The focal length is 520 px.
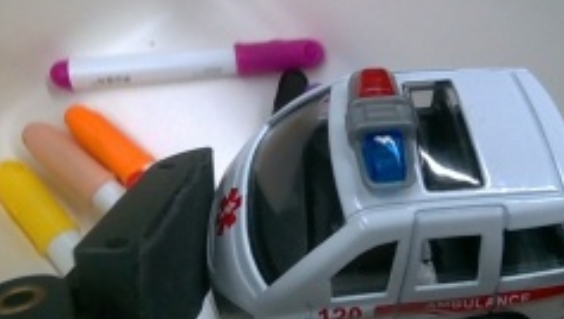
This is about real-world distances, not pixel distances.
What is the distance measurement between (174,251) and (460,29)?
0.551ft

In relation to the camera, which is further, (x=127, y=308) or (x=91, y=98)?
(x=91, y=98)

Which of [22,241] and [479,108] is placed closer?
[479,108]

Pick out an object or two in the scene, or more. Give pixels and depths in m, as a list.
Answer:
- markers [74,177]: 0.240 m

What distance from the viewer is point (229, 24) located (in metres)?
0.294

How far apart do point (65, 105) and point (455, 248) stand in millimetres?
235

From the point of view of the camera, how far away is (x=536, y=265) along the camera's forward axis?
0.255 feet

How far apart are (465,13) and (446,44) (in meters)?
0.020

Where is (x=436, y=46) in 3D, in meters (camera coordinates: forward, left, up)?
(0.220, -0.068, 0.050)

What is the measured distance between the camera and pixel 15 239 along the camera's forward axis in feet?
0.797

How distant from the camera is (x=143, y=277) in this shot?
69 mm

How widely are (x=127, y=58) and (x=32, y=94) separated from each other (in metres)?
0.048

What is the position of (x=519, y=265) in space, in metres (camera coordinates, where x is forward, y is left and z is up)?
(0.078, -0.038, -0.017)

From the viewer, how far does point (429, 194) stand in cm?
7.3

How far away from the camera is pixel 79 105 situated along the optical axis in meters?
0.255

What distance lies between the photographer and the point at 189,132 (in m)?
0.268

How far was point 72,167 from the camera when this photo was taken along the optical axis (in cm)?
24.1

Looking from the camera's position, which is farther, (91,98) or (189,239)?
(91,98)
